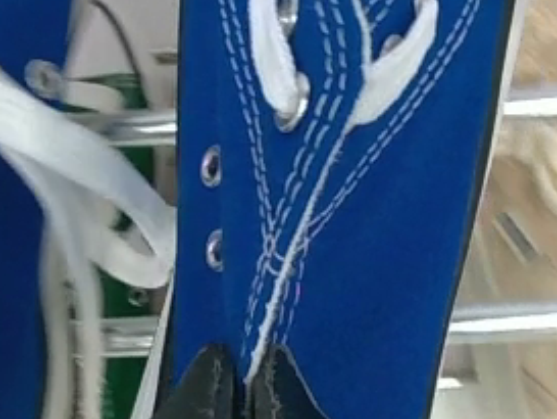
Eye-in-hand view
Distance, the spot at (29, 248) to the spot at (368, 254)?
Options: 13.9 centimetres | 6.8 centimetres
6.8 centimetres
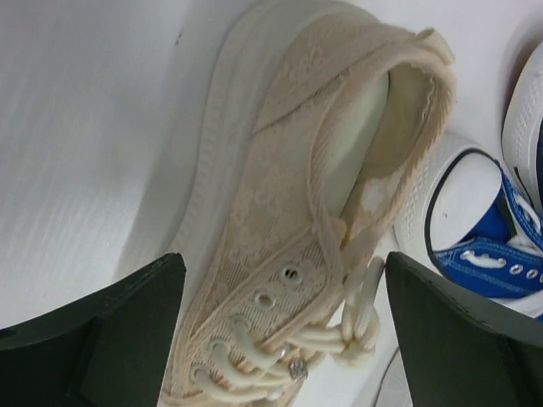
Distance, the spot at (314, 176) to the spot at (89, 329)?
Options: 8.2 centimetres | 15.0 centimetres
8.2 centimetres
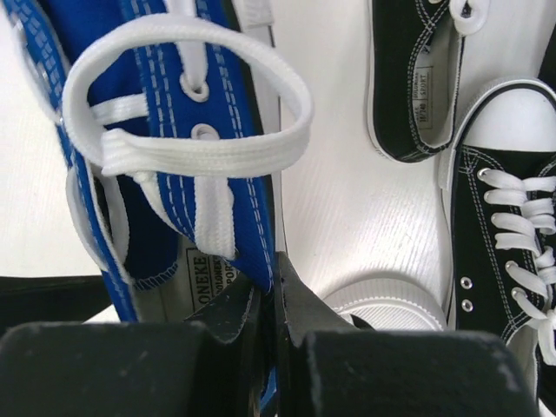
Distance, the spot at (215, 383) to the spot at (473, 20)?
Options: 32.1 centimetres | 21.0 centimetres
21.0 centimetres
